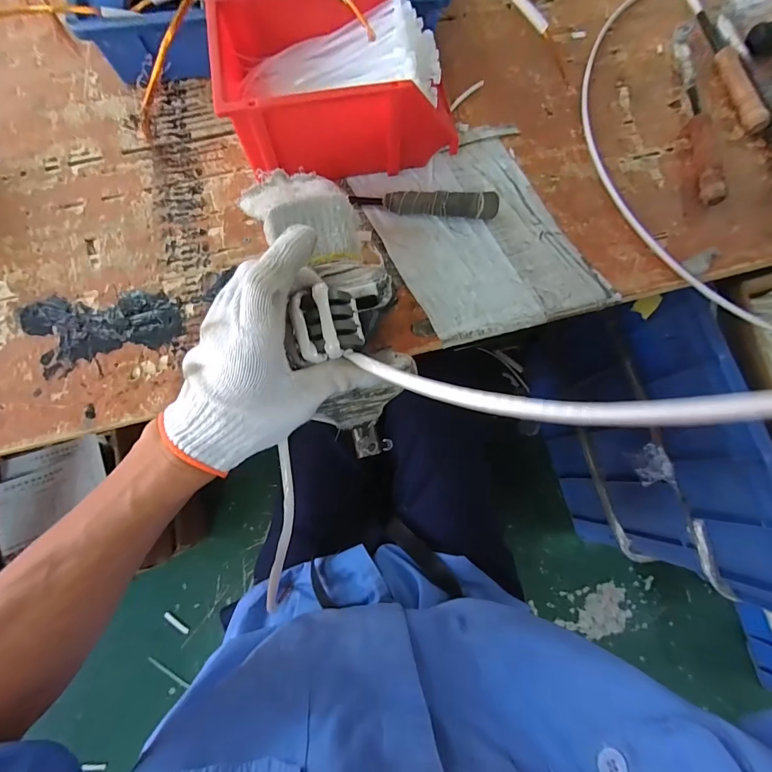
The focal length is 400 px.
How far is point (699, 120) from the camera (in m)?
0.495
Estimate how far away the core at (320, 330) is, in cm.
27.9
